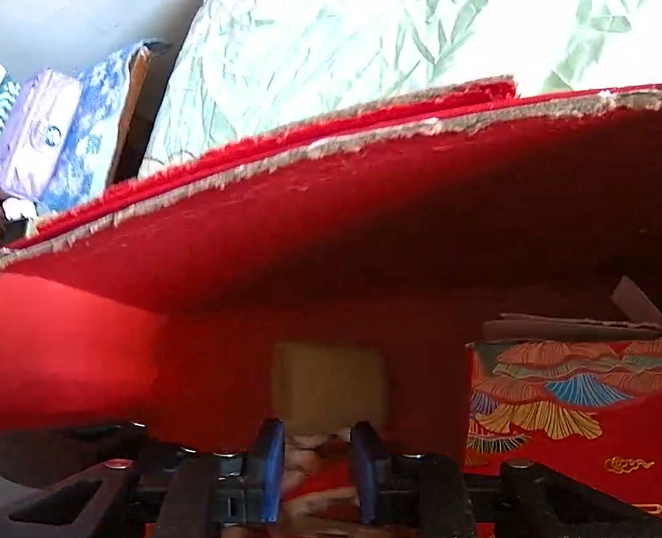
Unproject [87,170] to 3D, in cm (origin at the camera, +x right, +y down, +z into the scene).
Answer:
(-25.0, -10.7, 45.4)

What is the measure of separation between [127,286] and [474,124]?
20.9cm

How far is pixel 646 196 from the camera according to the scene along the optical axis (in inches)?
5.01

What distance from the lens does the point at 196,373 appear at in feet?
0.948

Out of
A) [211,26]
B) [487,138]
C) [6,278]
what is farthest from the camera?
[211,26]

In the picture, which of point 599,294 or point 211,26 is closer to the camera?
point 599,294

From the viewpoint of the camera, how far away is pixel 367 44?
12.09 inches

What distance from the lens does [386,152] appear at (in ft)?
0.415

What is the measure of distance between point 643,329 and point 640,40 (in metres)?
0.181

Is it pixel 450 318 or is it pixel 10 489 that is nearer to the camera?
pixel 10 489

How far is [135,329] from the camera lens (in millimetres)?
296

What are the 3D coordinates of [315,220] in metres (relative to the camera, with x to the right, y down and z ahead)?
(-0.005, -0.017, 0.168)

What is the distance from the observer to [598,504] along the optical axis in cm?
6.5

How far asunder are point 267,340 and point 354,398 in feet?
0.226

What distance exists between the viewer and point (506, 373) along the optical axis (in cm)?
16.7

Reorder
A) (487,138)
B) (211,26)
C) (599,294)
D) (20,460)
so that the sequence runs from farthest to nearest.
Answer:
1. (211,26)
2. (599,294)
3. (20,460)
4. (487,138)

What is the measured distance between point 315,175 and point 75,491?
0.337ft

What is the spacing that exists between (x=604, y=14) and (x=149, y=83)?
503 mm

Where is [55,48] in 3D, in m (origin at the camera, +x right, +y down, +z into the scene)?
(-0.412, -0.346, 0.601)

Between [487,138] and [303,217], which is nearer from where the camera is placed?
[487,138]

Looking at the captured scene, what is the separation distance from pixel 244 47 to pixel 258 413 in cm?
28.6

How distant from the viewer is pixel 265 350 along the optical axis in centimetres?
26.8

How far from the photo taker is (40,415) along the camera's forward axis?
22.2 centimetres
